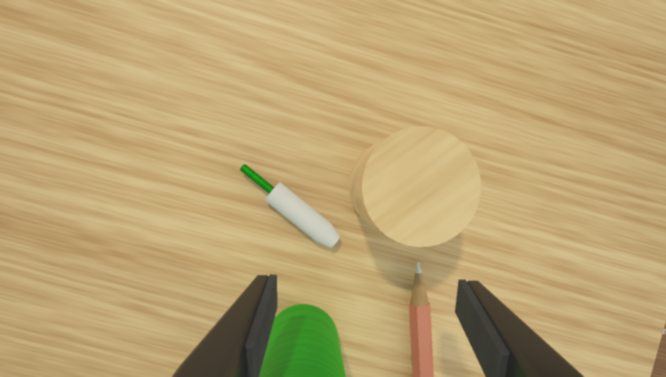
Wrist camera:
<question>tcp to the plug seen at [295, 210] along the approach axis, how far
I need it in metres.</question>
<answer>about 0.057 m</answer>
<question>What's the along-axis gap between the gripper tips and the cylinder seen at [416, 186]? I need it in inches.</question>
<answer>about 1.0 in</answer>
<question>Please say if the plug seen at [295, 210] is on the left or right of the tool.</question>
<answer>left</answer>
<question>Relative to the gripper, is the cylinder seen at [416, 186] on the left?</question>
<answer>no</answer>
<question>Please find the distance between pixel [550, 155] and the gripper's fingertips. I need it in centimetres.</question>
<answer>about 13.0 cm</answer>
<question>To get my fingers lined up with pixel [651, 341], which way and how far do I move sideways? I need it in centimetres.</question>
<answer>right 14.9 cm</answer>
